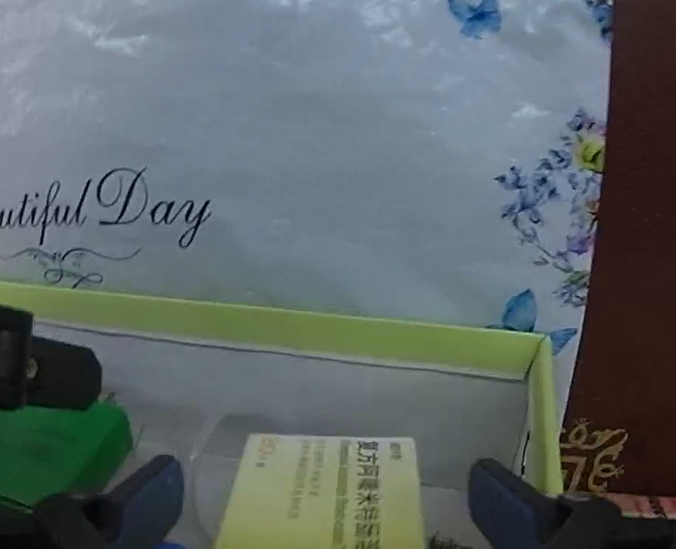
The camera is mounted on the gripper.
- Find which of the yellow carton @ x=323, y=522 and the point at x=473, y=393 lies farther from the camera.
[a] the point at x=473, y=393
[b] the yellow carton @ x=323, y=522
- [a]
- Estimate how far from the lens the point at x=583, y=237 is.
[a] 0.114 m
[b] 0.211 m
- [b]
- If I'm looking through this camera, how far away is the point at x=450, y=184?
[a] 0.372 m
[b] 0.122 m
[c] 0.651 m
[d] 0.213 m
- [d]
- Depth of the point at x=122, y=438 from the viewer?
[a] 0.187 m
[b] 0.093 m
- [a]
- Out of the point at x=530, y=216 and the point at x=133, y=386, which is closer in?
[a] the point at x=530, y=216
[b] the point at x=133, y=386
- [a]
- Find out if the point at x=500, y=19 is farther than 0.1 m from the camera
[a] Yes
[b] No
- [a]
